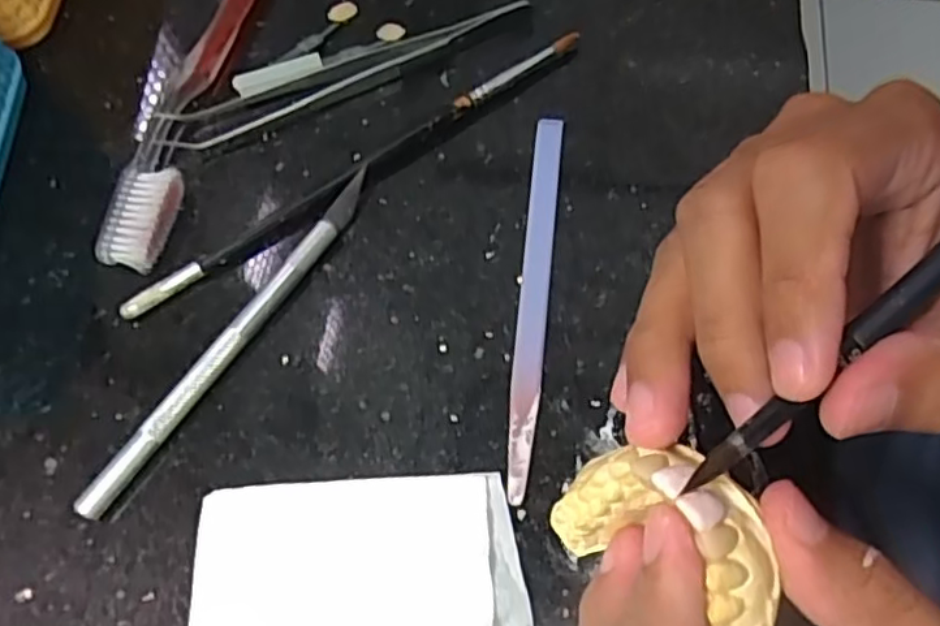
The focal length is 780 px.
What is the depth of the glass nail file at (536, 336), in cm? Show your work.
Opposite edges: (549, 120), (514, 507)
Actual size across the view ≈ 13.0 cm
Size in the image = √((549 - 514)² + (507 - 120)²) = 389 px
Distance = focal length × actual size / size in the image = 780 × 13.0 / 389 = 26.1 cm
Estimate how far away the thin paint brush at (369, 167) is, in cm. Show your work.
Opposite edges: (123, 320), (577, 43)
Actual size across the view ≈ 19.0 cm
Size in the image = √((577 - 123)² + (320 - 43)²) = 532 px
Distance = focal length × actual size / size in the image = 780 × 19.0 / 532 = 27.9 cm
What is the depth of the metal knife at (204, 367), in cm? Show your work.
Opposite edges: (363, 186), (80, 518)
Actual size across the view ≈ 14.2 cm
Size in the image = √((363 - 80)² + (518 - 186)²) = 436 px
Distance = focal length × actual size / size in the image = 780 × 14.2 / 436 = 25.4 cm
